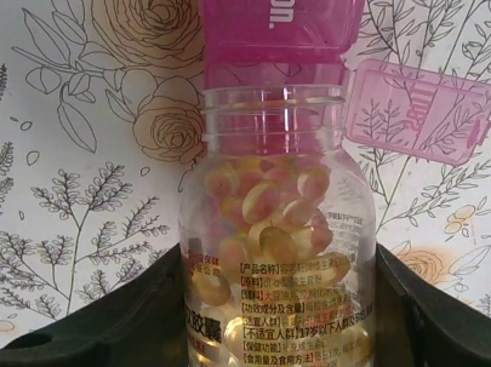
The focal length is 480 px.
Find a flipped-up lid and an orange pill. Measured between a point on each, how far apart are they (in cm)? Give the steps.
Flipped-up lid: at (410, 110), depth ≈ 16.9 cm
Orange pill: at (261, 200), depth ≈ 10.6 cm
Offset across the image ≈ 5.8 cm
Depth offset = 16.9 − 10.6 = 6.3 cm
Distance = √(offset across the image² + depth offset²) = √(5.8² + 6.3²) = 8.6 cm
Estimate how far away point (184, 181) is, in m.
0.177
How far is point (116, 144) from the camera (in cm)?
16.1
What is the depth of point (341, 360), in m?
0.109
